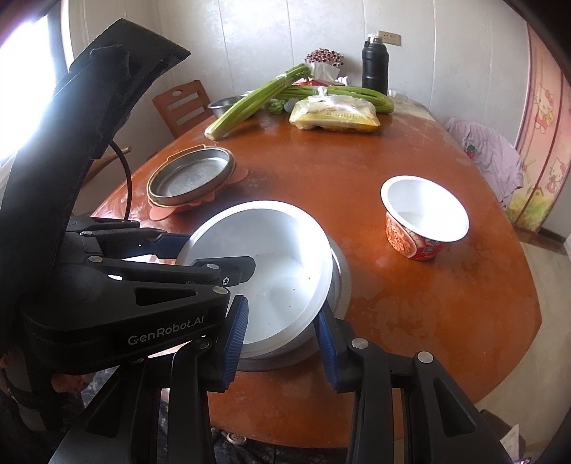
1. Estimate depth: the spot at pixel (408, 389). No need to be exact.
Roughly 2 in.
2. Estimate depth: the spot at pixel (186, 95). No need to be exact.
Roughly 40 in.
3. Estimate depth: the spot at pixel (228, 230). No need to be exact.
Roughly 6 in.
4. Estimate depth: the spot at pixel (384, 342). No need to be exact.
Roughly 6 in.
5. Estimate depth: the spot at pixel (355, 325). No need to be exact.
Roughly 7 in.
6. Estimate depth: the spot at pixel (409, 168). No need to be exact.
Roughly 13 in.
